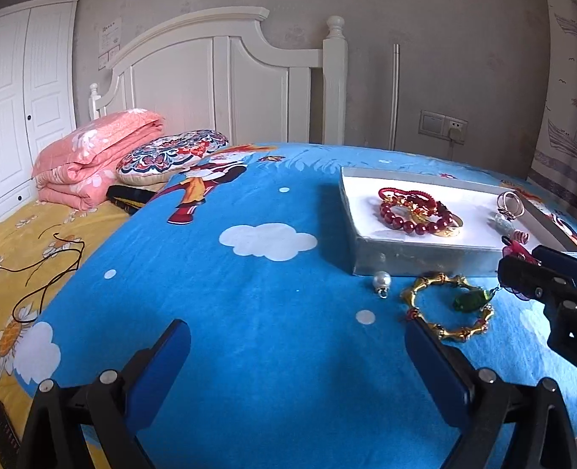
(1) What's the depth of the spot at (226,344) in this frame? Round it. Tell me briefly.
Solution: About 14 cm from the camera.
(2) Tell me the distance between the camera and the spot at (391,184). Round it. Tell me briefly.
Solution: The camera is 31 cm from the spot at (391,184).
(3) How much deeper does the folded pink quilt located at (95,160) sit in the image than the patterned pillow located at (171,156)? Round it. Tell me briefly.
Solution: About 11 cm further away.
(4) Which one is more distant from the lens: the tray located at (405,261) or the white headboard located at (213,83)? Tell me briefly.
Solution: The more distant is the white headboard.
